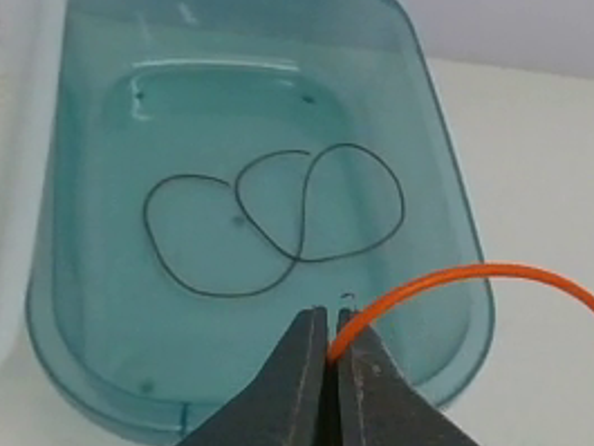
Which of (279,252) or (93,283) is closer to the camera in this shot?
(93,283)

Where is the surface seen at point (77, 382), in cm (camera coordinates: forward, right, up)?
(42.5, -10.5, -7.6)

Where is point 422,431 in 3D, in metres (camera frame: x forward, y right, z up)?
(0.092, 0.013, -0.022)

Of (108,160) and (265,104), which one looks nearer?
(108,160)

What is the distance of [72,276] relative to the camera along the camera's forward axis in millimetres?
522

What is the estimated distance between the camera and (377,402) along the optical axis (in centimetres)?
10.0

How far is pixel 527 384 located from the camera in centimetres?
55.5

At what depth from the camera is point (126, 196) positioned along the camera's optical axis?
1.953 feet

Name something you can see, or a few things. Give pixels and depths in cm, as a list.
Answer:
- teal tub (225, 93): 66.9 cm

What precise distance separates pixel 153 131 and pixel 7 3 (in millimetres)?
130

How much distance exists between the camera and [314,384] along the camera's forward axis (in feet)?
0.357

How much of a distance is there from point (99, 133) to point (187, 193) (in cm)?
7.6

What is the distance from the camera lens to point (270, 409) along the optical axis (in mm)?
99

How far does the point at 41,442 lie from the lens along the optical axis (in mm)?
484

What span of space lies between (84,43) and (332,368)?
0.542 metres

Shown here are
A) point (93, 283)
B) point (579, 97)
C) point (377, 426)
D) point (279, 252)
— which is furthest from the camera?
point (579, 97)

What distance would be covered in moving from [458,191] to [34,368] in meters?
0.269

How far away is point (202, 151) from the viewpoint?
2.069 feet
